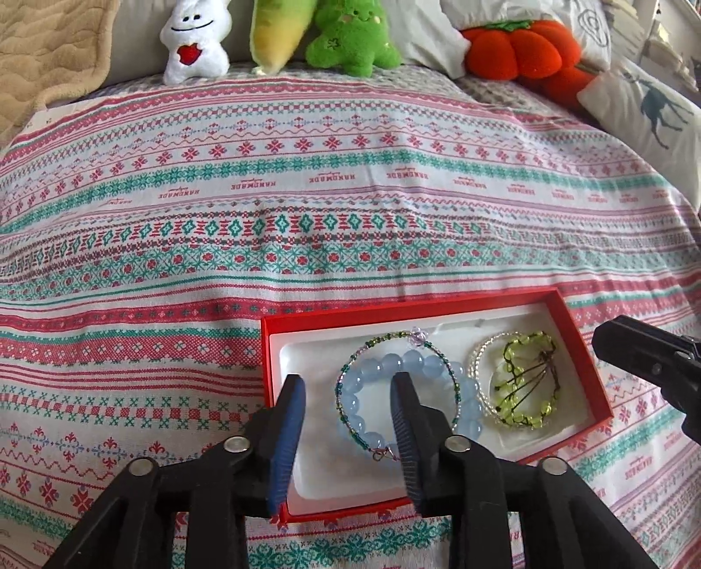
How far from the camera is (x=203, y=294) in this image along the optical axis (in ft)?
0.647

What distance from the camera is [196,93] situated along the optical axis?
30.1 cm

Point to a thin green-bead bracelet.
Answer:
[394,337]

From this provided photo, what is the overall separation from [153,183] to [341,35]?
38.9cm

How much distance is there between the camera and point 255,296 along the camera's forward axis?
203mm

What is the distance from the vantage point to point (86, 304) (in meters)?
0.184

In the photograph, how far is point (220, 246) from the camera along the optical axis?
8.53 inches

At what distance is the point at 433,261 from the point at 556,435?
5.91 inches

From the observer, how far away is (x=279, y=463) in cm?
7.3

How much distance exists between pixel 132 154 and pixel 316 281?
0.264 meters

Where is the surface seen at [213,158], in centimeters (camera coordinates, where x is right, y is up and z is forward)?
(-13.7, 13.6, 28.2)

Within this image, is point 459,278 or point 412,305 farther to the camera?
point 459,278

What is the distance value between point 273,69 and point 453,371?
53.1 cm

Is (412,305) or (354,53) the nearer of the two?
(412,305)

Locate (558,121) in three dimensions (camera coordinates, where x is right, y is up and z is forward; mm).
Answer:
(328, 273, 374)

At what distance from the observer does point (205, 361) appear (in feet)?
0.580

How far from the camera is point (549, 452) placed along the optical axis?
0.432 feet

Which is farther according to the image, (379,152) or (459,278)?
(379,152)
